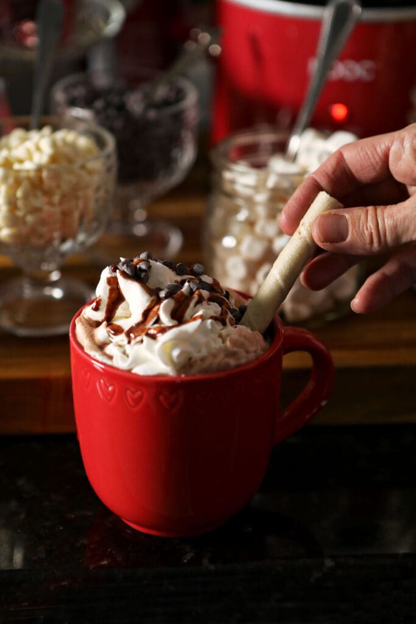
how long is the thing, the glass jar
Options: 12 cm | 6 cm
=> 12 cm
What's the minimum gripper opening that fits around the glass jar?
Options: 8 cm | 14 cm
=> 8 cm
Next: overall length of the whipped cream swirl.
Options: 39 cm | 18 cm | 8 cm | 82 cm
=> 8 cm
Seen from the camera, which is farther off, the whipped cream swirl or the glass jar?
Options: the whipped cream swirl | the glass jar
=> the glass jar
